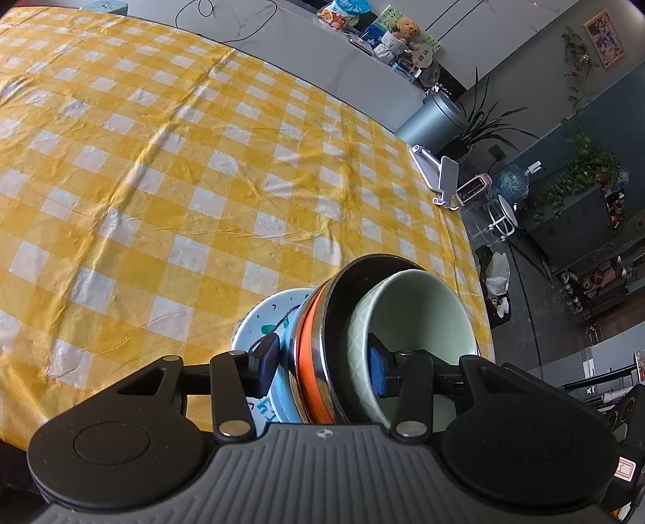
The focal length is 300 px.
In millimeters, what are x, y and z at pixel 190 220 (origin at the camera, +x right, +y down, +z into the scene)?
(-113, -41, 236)

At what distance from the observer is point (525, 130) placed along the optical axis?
168.9 centimetres

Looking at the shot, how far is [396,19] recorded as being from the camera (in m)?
1.159

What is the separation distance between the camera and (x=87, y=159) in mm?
195

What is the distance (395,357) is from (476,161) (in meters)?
2.409

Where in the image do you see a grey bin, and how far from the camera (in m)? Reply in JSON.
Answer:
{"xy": [431, 121], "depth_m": 1.321}

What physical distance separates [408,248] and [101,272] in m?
0.355

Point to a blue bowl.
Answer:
(283, 387)

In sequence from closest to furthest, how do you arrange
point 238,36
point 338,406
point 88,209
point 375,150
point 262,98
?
point 338,406 < point 88,209 < point 262,98 < point 375,150 < point 238,36

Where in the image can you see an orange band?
(308,364)

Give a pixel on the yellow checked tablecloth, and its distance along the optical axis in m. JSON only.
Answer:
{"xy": [161, 161], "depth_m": 0.241}

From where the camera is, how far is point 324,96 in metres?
0.474

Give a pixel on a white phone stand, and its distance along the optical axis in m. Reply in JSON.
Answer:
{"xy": [443, 177], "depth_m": 0.505}

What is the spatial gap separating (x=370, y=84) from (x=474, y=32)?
2.502 ft

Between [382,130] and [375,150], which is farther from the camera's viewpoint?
[382,130]

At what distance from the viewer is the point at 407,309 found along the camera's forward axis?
0.178 metres

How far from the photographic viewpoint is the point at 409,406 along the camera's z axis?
0.069m

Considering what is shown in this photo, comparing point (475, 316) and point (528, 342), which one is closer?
point (475, 316)

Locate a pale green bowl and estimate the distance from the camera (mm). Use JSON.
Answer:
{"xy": [419, 315], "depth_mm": 179}

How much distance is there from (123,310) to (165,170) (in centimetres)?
13.6

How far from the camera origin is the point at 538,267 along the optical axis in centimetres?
245.3

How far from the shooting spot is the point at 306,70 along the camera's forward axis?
1.282m

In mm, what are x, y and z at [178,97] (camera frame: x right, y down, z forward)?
(-172, -205, 286)
